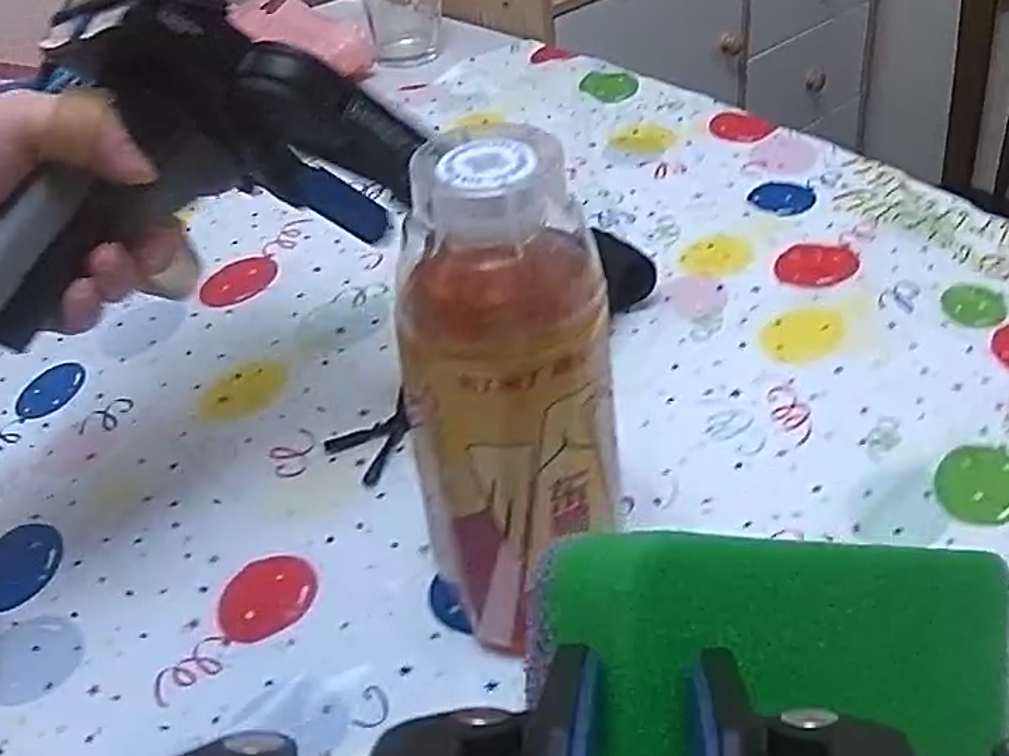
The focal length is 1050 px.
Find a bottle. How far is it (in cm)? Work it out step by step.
Position in the image: (510, 385)
Endpoints: (404, 403), (611, 381)
Size in pixels = √((611 - 404)² + (403 - 381)²) = 208 px
Actual size ≈ 6.5 cm
Depth = focal length · actual size / size in pixels = 1050 · 6.5 / 208 = 32.8 cm
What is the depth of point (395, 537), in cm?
42.6
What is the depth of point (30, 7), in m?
0.755
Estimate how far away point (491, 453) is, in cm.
31.8
